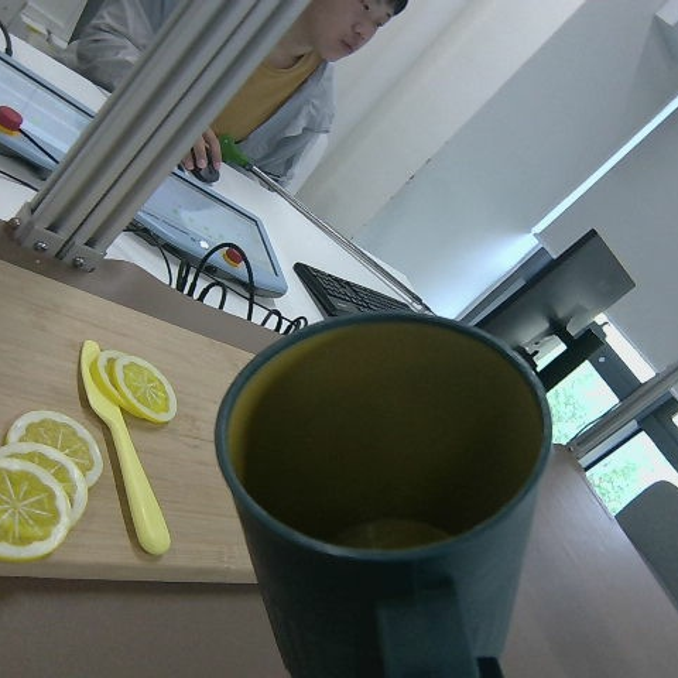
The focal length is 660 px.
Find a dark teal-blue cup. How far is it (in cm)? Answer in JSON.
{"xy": [384, 438], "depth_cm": 20.9}
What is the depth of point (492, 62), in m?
2.321
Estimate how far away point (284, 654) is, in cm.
17.4
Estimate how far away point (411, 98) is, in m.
2.474
